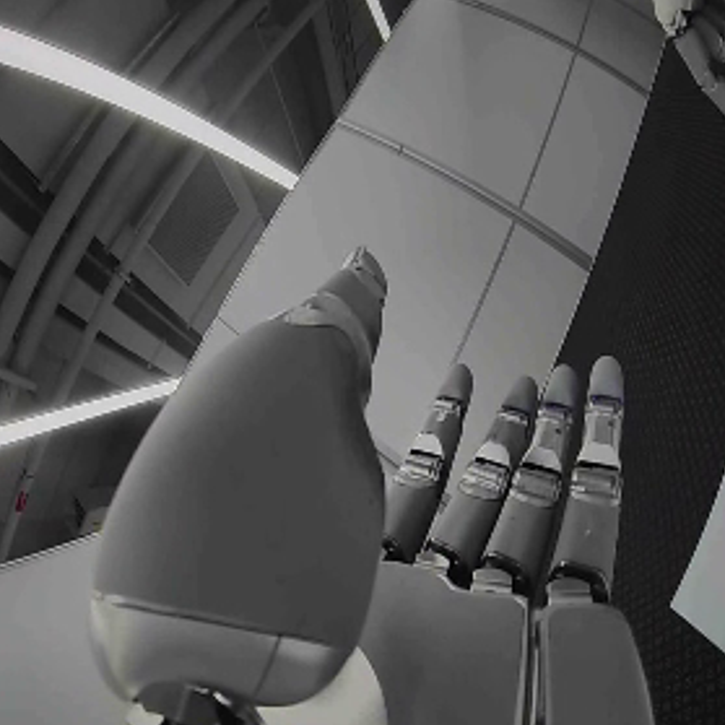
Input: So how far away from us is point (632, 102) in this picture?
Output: 117.0 centimetres
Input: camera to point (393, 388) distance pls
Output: 113.0 centimetres
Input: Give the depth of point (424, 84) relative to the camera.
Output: 135.8 centimetres
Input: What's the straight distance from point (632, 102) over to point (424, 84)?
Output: 98.8 centimetres
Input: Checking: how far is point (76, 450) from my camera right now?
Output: 240.9 centimetres
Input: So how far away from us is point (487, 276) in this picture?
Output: 115.1 centimetres
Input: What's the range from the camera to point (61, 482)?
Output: 236.9 centimetres
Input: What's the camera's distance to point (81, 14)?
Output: 119.8 centimetres
